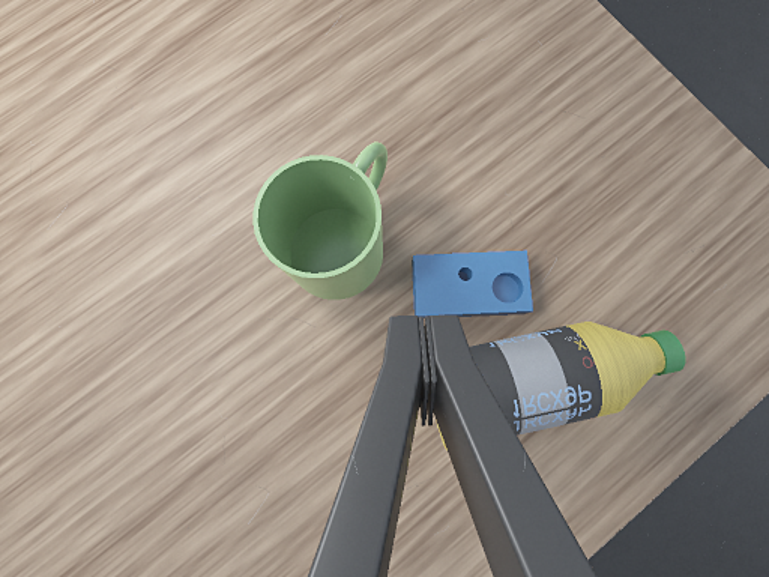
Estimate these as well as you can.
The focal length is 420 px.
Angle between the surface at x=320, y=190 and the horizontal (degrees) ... 90
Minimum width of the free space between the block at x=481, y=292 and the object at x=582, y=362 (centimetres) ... 1.7
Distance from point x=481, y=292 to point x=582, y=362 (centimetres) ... 8.6
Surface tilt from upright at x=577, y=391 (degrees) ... 74
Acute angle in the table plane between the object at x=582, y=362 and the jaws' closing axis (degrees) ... 11
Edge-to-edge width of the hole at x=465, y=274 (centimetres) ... 1.1
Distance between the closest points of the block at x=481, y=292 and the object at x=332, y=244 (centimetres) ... 2.4
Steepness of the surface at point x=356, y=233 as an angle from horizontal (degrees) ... 0
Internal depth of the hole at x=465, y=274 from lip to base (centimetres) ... 1.8
